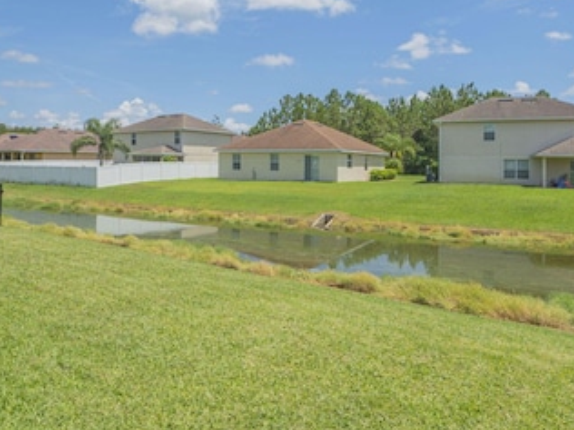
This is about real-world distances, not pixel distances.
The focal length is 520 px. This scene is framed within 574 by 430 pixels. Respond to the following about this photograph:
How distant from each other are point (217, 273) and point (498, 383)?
5098mm

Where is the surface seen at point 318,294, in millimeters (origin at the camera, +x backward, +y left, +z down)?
(-7541, -443, 1104)

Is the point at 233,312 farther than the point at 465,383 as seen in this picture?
Yes

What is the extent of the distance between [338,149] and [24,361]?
29505 mm

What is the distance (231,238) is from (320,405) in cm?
1480

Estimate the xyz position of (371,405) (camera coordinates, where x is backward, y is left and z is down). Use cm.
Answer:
(-375, -58, 129)

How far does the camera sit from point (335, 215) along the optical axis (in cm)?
2160

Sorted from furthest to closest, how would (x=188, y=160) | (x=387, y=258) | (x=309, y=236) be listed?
(x=188, y=160), (x=309, y=236), (x=387, y=258)

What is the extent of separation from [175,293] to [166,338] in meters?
1.66

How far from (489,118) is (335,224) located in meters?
14.9

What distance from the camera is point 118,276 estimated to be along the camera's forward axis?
7095 millimetres

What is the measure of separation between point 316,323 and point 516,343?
82.8 inches

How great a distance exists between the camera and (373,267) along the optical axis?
14.0 m

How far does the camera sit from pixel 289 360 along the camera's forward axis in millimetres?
4474

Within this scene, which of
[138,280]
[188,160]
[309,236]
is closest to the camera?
[138,280]

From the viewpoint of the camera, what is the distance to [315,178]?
33.7m

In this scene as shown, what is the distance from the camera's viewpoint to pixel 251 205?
24123 mm

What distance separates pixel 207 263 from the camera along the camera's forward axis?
10501 millimetres

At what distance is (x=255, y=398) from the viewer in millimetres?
3752

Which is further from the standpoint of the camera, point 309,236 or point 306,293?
point 309,236

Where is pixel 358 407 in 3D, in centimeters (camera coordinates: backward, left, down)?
(-371, -48, 129)

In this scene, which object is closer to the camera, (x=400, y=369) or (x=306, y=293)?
(x=400, y=369)

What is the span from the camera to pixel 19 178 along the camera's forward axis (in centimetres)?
3402
